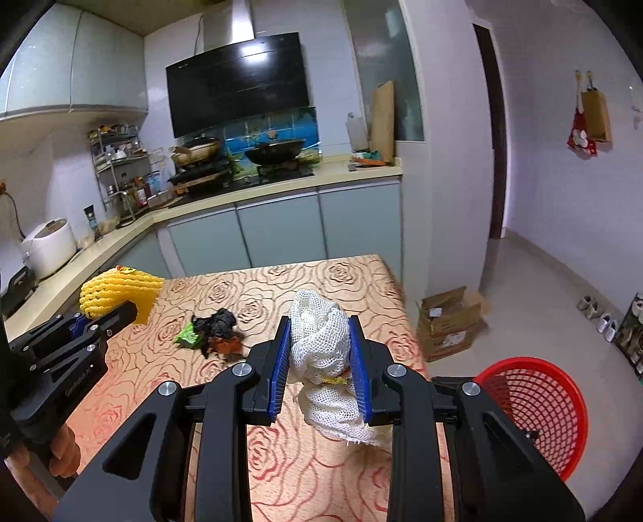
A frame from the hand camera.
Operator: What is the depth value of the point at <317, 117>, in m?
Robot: 1.359 m.
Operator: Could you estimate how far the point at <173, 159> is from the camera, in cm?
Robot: Roughly 107.2 cm.
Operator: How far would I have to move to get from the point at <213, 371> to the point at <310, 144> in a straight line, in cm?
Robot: Just about 144.5 cm.
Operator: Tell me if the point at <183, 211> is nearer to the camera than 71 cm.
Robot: nope
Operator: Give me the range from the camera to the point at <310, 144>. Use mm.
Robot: About 1438 mm.
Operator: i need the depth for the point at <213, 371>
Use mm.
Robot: Depth: 307 mm.
